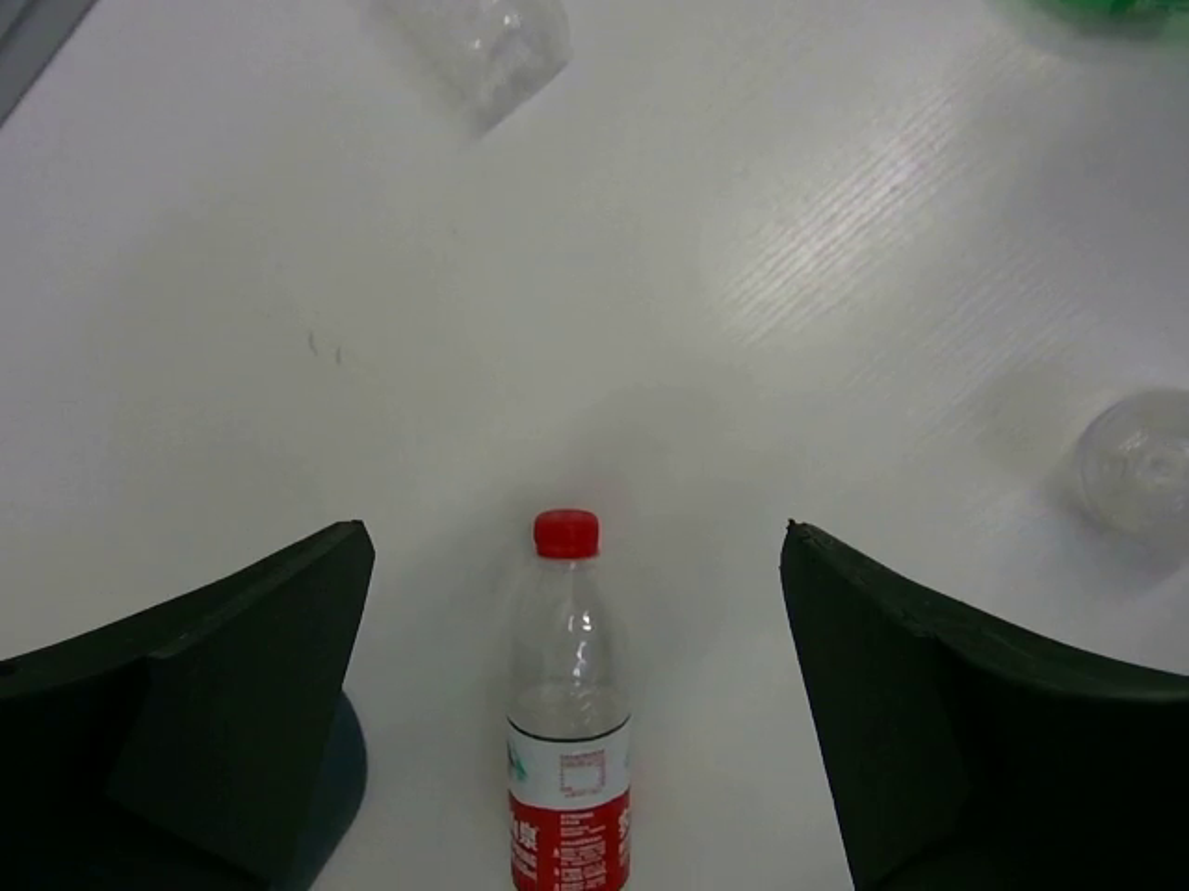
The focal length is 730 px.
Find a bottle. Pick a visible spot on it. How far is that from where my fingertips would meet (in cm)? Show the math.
Where the fingertips would meet: at (568, 537), depth ≈ 14.9 cm
Bottle: at (567, 697), depth ≈ 36.6 cm
Ahead = object depth − fingertip depth = 36.6 − 14.9 = 21.7 cm
Right of the fingertips ≈ -1.0 cm
Down from the fingertips ≈ 10.8 cm
Total distance = √(ahead² + right² + down²) = √(21.7² + (-1.0)² + 10.8²) = 24.3 cm
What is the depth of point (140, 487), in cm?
42.7
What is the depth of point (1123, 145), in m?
0.323
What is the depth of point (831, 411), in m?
0.358
